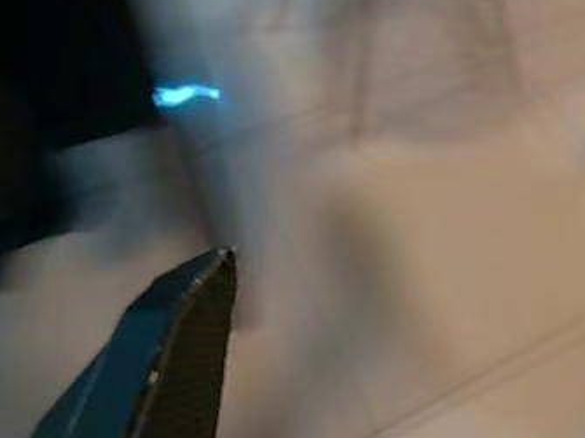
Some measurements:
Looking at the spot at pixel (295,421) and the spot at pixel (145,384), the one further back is the spot at pixel (295,421).
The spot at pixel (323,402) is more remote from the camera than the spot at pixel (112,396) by 858 mm.
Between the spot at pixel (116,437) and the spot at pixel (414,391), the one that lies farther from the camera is the spot at pixel (414,391).
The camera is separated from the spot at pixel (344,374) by 951 mm.
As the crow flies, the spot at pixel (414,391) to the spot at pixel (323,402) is 118 mm.
